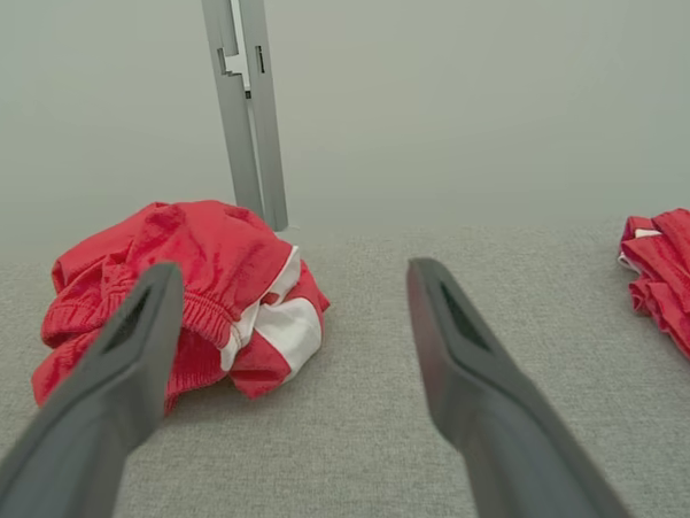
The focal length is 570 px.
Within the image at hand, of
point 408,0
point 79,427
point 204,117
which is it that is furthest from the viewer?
point 204,117

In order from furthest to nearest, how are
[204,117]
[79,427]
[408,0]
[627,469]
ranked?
1. [204,117]
2. [408,0]
3. [627,469]
4. [79,427]

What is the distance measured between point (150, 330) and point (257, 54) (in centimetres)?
70.5

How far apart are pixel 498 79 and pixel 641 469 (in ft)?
1.87

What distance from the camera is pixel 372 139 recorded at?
77.6cm

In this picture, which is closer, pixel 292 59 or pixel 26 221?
pixel 292 59

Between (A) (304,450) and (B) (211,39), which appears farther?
(B) (211,39)

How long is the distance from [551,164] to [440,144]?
5.84 inches

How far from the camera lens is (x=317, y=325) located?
32.0cm

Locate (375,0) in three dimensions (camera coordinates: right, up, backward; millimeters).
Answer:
(39, 318, -693)

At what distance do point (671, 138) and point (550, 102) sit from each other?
0.16 metres

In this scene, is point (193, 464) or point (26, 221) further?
point (26, 221)

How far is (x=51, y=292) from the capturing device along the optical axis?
43.2 cm

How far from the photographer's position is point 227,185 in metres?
0.82

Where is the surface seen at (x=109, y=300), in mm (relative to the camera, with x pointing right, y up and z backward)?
(-117, -21, -274)

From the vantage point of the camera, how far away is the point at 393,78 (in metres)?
0.74

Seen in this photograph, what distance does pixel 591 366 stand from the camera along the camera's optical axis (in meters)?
0.33

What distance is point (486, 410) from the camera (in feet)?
0.26

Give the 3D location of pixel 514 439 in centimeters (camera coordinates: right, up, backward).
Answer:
(2.1, -2.3, -7.6)

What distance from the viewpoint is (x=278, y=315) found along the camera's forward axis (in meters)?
0.30

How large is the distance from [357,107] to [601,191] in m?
0.34

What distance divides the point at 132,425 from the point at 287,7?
0.71 meters

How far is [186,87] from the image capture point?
2.487 ft
